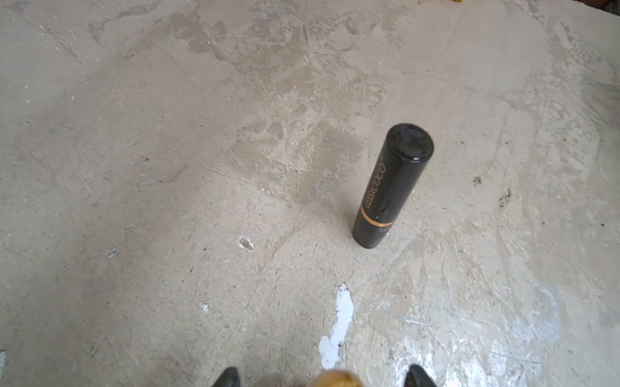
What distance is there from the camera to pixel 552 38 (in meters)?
0.33

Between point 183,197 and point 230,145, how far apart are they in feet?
0.15

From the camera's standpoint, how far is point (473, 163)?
8.99 inches

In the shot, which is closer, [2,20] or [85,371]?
[85,371]

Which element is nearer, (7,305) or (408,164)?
(408,164)

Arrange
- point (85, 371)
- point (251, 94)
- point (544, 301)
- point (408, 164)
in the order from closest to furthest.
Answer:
point (408, 164) → point (85, 371) → point (544, 301) → point (251, 94)

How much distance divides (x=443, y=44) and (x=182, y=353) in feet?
1.04

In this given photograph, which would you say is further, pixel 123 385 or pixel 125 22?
pixel 125 22

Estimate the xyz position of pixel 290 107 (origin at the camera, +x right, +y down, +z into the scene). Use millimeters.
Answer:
(-14, -61, 245)

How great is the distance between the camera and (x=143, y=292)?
168 mm

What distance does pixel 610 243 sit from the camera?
200mm

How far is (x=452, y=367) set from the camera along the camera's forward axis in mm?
156

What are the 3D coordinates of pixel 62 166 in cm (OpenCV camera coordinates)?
(-15.1, -1.5, 20.5)

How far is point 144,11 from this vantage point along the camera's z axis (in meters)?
0.30

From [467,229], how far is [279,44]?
21.1 centimetres

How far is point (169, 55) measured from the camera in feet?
0.88

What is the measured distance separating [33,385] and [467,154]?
276 millimetres

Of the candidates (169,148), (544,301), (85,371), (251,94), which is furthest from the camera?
(251,94)

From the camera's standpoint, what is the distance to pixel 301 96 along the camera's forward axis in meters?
0.25

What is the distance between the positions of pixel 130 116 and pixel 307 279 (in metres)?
0.16

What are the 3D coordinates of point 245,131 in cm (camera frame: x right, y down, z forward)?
(-4.5, -4.1, 23.0)

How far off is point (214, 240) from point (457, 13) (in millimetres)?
332

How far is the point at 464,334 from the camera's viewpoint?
165 millimetres
